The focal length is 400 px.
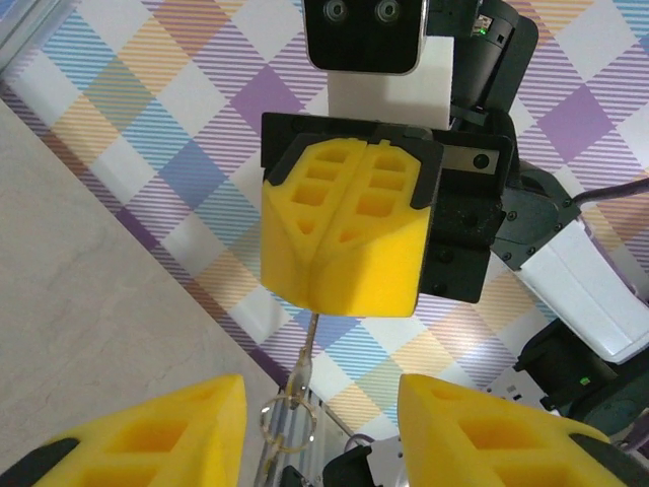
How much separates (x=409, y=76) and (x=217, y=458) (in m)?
0.15

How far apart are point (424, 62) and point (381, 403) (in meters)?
0.74

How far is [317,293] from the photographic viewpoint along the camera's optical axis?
97mm

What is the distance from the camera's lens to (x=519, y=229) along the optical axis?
256mm

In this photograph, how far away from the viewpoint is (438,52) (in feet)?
0.48

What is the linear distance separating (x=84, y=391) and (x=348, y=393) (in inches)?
19.74

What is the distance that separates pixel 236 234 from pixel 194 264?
9.8cm

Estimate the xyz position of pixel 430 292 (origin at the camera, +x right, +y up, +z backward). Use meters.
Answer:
(0.048, -0.020, -0.170)

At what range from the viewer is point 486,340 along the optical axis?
0.73 m

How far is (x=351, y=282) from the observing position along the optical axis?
0.326ft

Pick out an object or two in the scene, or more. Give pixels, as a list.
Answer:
- key [309,350]
- wire ring [287,416]

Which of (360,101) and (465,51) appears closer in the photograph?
(360,101)

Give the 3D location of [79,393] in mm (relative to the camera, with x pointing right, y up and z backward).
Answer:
(-234, -145, -386)

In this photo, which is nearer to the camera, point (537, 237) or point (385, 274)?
point (385, 274)

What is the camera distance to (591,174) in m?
0.65

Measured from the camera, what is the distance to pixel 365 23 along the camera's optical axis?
13.7 cm

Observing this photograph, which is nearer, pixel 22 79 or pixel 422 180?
pixel 422 180

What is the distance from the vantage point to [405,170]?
0.12m
